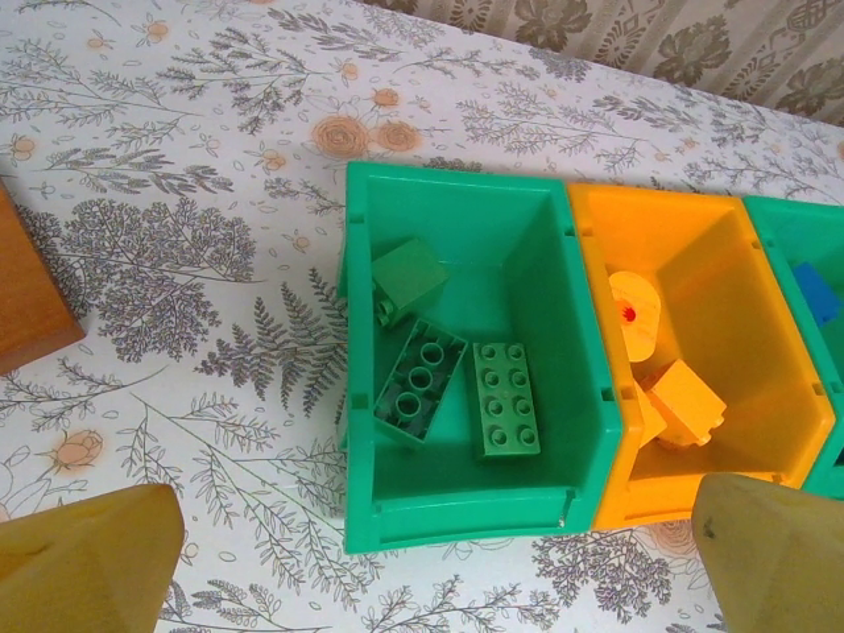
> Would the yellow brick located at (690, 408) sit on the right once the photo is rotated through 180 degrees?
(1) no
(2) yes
(1)
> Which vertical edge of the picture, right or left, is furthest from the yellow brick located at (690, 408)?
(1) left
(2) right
(1)
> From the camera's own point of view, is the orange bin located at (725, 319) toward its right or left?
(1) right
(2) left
(1)
